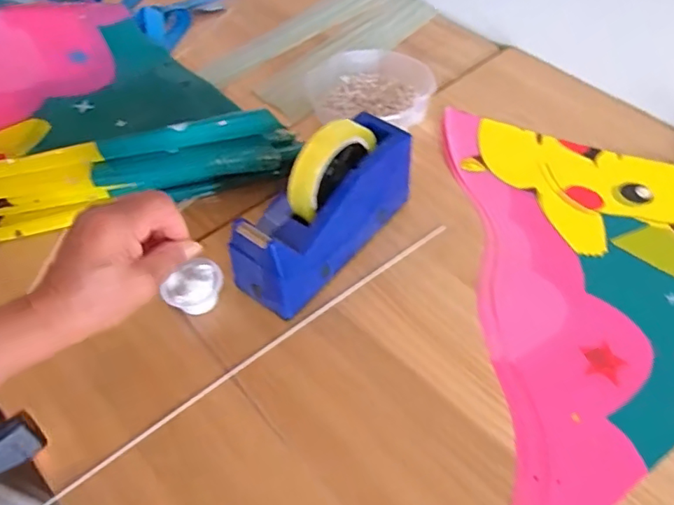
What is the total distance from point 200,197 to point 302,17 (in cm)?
42.1

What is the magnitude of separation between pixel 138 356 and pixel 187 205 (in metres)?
0.191

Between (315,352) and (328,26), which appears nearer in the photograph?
(315,352)

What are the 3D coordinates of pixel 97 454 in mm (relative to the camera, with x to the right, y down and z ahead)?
(-184, 157, 425)

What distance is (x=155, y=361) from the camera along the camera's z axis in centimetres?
46.9

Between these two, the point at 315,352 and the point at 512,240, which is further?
the point at 512,240

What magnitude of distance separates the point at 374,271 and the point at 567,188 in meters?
0.261

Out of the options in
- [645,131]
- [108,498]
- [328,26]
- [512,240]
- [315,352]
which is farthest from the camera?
[328,26]

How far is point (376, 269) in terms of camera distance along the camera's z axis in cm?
53.2

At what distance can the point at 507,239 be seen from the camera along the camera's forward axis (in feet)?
1.823

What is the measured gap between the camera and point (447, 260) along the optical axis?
1.764ft

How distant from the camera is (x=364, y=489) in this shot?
41.3 cm

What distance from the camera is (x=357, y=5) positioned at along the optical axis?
873 mm

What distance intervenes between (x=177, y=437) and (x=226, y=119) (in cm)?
31.5

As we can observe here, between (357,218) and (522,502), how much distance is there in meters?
0.280

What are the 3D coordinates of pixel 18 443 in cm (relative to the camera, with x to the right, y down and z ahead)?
(-20.3, 12.2, 35.6)

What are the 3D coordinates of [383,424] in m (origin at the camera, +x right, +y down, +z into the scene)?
(0.040, 0.144, 0.439)

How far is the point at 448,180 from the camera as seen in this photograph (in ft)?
1.993

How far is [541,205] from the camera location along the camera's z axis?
58.3 cm

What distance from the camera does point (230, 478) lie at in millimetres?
427

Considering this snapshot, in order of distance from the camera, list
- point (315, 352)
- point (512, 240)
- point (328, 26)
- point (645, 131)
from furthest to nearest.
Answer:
point (328, 26) → point (645, 131) → point (512, 240) → point (315, 352)

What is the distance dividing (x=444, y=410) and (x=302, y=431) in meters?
0.121

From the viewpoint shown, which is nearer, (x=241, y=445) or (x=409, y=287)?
(x=241, y=445)
